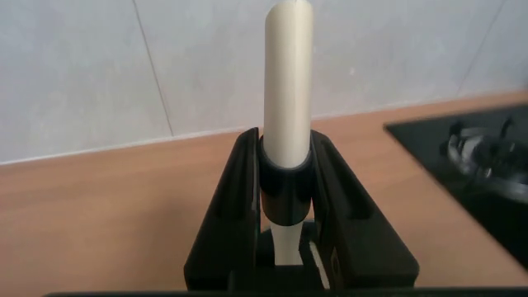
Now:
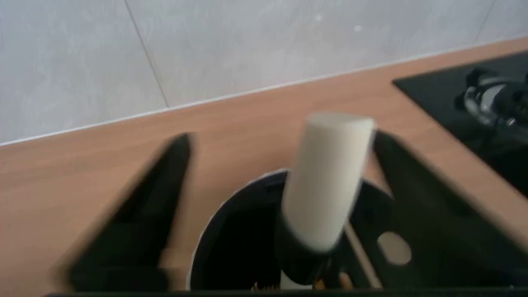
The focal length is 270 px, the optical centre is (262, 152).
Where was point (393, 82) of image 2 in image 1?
[386, 127]
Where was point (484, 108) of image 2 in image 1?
[465, 156]
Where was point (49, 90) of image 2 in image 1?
[60, 114]
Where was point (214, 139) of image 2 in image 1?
[215, 171]
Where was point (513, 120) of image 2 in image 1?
[490, 169]
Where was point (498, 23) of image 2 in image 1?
[479, 78]
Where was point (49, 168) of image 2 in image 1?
[53, 190]
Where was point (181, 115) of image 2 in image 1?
[184, 144]
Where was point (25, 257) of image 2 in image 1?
[24, 281]
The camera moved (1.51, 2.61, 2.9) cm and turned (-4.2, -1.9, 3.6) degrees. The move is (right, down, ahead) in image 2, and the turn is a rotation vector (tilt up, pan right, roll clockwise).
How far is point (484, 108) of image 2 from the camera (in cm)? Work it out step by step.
Same point in image 1: (465, 156)
Lens distortion: too large to triangulate
Depth ≈ 47.1 cm
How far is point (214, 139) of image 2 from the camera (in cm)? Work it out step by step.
Same point in image 1: (215, 171)
Lens distortion: small
With the camera's turn undone = (215, 171) rotated by (4.2, 1.9, -3.6) degrees = (225, 154)
Shift in y = 154 - 139 = 15 px
Pixels from centre = 154 - 152 = 2 px
Depth = (focal length × move down - pixels from centre × move ahead) / shift = (270 × 2.61 - 2 × 2.9) / 15 = (704.7 - 5.8) / 15 = 698.9 / 15 = 46.6 cm
